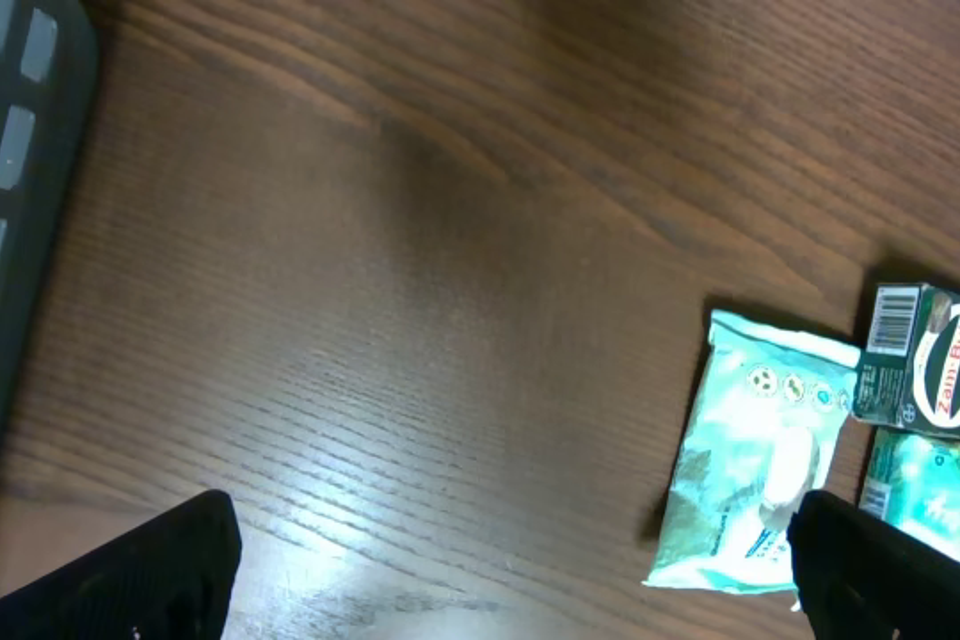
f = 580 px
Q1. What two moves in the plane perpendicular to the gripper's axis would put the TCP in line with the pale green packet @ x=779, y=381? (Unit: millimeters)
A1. To center the pale green packet @ x=779, y=381 on the tool axis, the gripper moves 115 mm to the right and 58 mm down.

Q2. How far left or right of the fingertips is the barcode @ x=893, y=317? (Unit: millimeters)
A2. For the barcode @ x=893, y=317: 174 mm to the right.

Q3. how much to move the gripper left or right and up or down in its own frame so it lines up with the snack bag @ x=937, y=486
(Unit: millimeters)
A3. In the gripper frame, pointing the fingers straight at the snack bag @ x=937, y=486 calls for a shift of 191 mm to the right and 105 mm down.

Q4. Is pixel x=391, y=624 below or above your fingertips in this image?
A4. In the image, pixel x=391, y=624 is below the fingertips.

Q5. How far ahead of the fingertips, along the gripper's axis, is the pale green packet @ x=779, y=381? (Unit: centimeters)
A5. 13.8 cm or so.

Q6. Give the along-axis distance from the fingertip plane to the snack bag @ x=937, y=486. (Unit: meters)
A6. The snack bag @ x=937, y=486 is 0.126 m ahead.

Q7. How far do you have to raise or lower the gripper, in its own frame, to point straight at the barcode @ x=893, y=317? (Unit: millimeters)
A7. The TCP, moving up or down in gripper coordinates to center on the barcode @ x=893, y=317, needs to go 40 mm down.

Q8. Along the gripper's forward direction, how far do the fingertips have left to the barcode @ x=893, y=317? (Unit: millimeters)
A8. Roughly 163 mm ahead of the tips.

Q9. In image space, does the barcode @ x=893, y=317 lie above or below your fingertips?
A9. In the picture, the barcode @ x=893, y=317 is above the fingertips.

